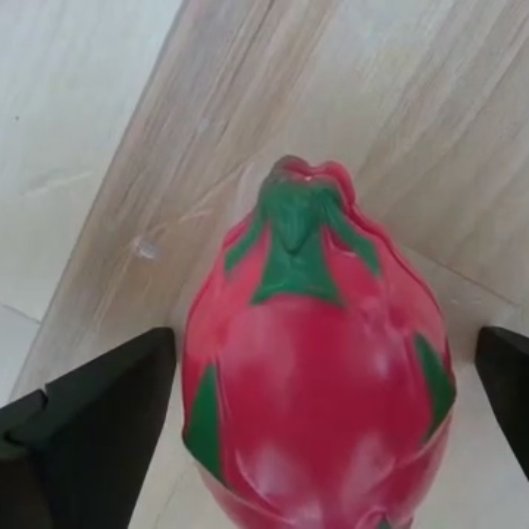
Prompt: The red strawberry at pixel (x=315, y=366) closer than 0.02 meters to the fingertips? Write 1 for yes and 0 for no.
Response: 0

